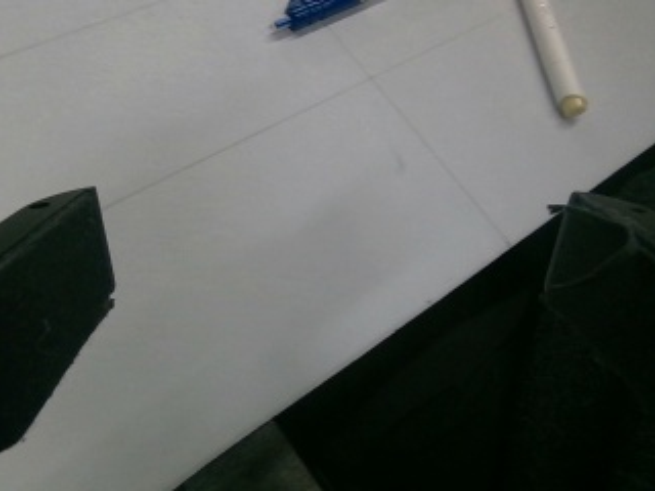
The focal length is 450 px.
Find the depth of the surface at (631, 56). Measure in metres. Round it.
0.27

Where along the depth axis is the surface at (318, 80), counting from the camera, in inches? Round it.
9

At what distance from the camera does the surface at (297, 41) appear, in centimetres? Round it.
23

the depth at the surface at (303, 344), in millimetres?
173

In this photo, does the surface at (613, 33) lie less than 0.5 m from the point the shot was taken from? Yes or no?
yes

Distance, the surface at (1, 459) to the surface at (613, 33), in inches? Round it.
14

